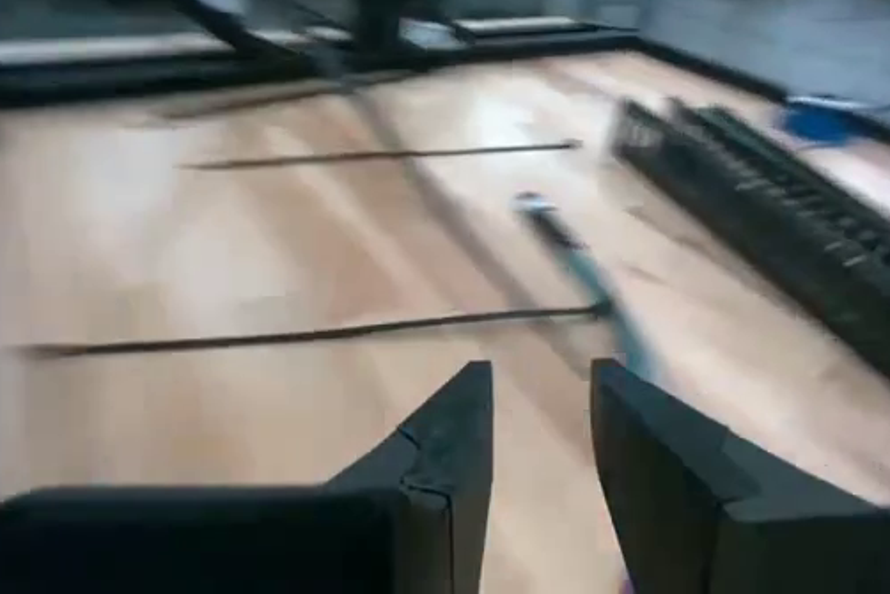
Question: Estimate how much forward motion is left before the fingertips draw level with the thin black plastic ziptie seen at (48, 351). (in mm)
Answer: Estimated 121 millimeters.

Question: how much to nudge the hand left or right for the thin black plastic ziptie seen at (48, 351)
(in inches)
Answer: 8 inches left.

